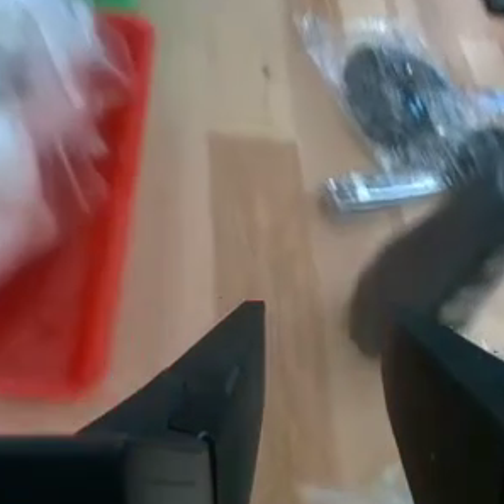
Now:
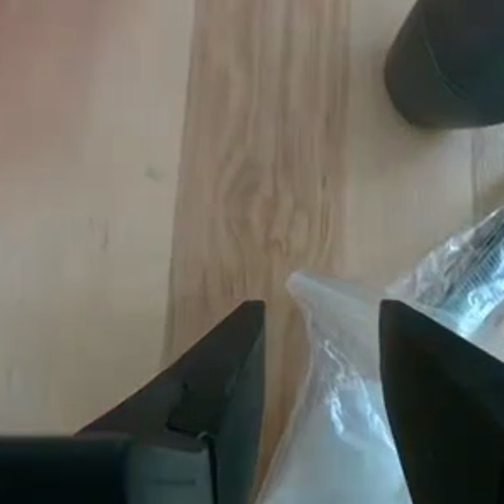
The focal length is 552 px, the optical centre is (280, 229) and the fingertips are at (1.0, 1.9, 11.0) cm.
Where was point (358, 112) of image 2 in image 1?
[334, 359]
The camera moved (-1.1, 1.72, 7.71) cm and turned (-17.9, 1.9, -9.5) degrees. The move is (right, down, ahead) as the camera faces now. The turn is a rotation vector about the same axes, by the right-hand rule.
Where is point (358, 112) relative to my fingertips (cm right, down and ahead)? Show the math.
In image 1: (334, 359)
Lens distortion: small
Corrected for the turn = (334, 359) rotated by (17.9, -1.9, 9.5) degrees = (307, 190)
Disparity in y = 190 − 112 = 78 px
Pixels from centre = 190 − 229 = -39 px
Depth = (focal length × move down − pixels from centre × move ahead) / disparity = (552 × 1.72 − (-39) × 7.71) / 78 = (949.44 − (-300.69)) / 78 = 1250.13 / 78 = 16.0 cm
Right of the camera = (x − centre x) × depth / focal length = (358 − 280) × 16.0 / 552 = 2.3 cm
Down from the camera = (y − centre y) × depth / focal length = (112 − 229) × 16.0 / 552 = -3.4 cm
From the fingertips = (right, down, depth) − fingertips = (2.3, -3.4, 16.0) − (1.0, 1.9, 11.0) = (1.3, -5.3, 5.0) cm
Between the fingers? no
